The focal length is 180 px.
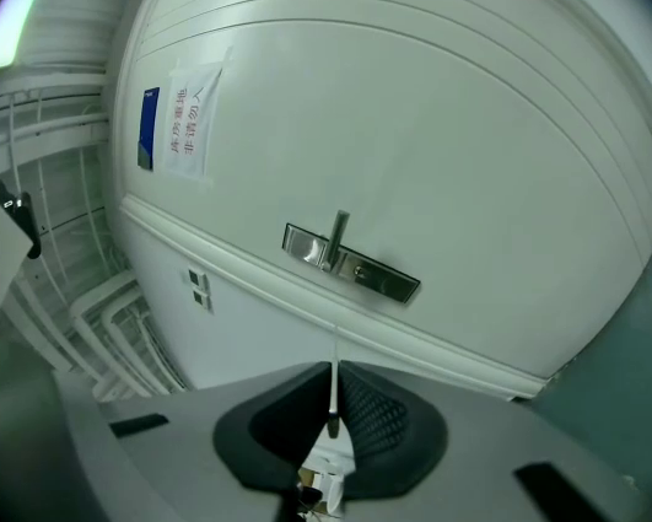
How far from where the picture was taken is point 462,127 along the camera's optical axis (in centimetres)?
23.5

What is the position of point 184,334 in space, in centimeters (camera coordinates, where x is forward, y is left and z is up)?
(97.8, 91.1, -45.6)

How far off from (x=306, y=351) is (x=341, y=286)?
0.330 m

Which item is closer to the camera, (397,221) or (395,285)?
(397,221)

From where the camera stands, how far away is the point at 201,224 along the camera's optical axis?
51.4cm

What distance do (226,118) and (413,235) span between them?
0.495m

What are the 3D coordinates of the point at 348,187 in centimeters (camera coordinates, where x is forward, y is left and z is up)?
(34.8, -4.2, 14.4)

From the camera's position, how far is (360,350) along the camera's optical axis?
0.530 m

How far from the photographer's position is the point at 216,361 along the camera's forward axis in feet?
3.224

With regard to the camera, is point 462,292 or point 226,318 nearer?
point 462,292

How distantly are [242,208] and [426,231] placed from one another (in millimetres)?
429

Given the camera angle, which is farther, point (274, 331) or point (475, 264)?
point (274, 331)

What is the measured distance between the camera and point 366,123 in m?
0.287

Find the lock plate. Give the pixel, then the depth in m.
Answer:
(350, 263), 0.407 m

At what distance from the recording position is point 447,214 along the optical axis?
30.7 centimetres

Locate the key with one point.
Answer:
[335, 383]

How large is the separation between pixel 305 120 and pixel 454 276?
44.5cm

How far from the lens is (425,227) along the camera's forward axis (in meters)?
0.332

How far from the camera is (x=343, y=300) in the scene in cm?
47.2
